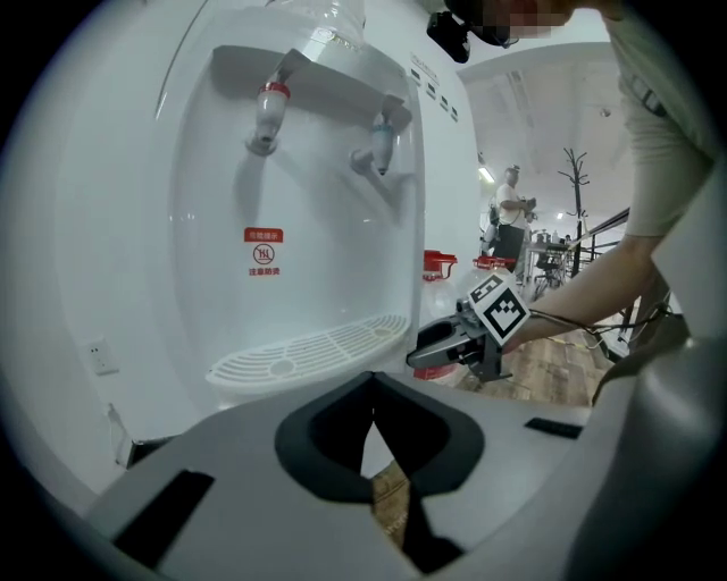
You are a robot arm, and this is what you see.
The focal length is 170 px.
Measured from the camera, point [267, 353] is 15 cm away.
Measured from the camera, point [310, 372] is 13 cm away.
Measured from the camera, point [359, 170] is 18 cm away.
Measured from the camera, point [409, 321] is 23 cm away.
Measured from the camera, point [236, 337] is 13 cm away.
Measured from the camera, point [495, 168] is 341 cm away.
